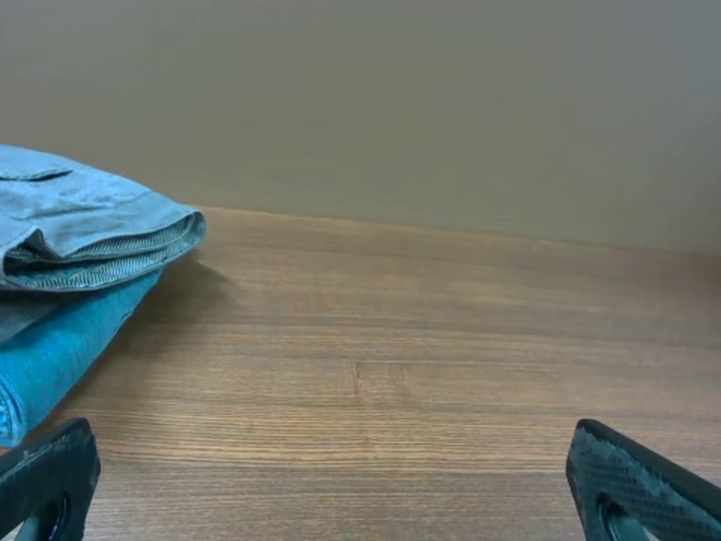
Could you estimate how much farther the point at (388, 184) is from the camera than the point at (149, 392)? About 0.291m.
Could you estimate how much farther the point at (558, 271) is from the camera than the point at (311, 338)? About 0.197m.
Could you estimate how much farther the point at (319, 415) is from the camera than the point at (582, 454)? About 0.239m.
